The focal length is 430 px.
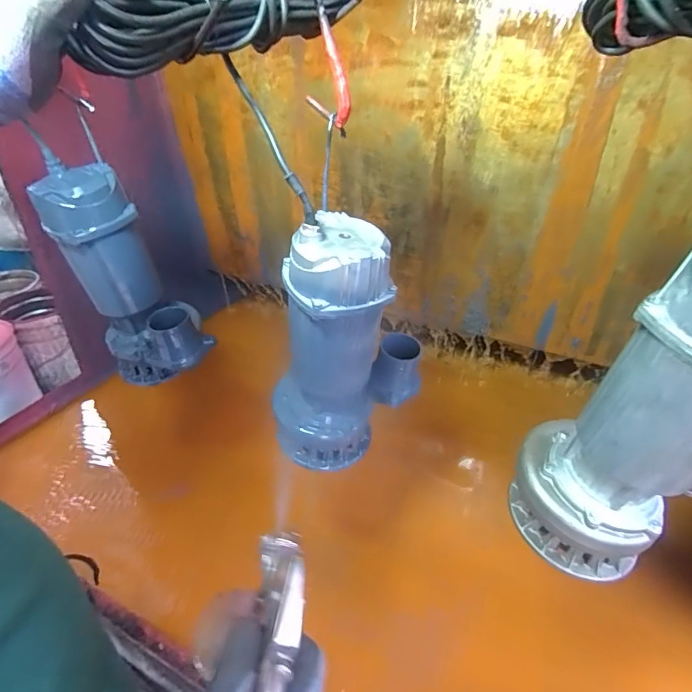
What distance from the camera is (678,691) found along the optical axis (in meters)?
0.845

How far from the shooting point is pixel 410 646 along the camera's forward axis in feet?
3.308

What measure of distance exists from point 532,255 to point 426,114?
0.456 meters

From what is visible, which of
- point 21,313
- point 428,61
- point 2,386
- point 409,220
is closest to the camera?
point 428,61

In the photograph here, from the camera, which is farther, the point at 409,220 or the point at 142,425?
the point at 142,425

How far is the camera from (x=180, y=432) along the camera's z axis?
1.444 meters

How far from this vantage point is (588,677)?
0.908m

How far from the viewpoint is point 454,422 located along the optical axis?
138.7 cm

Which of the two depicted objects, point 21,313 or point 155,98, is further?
point 21,313

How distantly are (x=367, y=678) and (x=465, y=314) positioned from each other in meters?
0.969

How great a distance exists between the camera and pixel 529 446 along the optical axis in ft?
1.825

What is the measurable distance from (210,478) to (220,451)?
0.324 feet

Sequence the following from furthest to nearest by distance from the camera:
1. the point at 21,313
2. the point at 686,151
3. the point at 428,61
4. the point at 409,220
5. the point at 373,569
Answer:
the point at 21,313 → the point at 409,220 → the point at 373,569 → the point at 428,61 → the point at 686,151

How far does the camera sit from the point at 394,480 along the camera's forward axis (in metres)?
1.279

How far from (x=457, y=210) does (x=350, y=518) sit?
0.911m

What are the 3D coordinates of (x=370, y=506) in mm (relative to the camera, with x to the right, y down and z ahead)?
(71, 464, 1247)

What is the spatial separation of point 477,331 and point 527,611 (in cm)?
77.1

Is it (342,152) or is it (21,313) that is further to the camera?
(21,313)

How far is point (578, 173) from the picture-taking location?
1.014m

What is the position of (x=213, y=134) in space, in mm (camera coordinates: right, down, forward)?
(-431, -690, 1406)

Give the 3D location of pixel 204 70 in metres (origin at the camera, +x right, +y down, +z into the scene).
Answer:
(-0.426, -0.828, 1.298)

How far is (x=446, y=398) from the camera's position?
1.467 metres

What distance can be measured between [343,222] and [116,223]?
1.298 feet
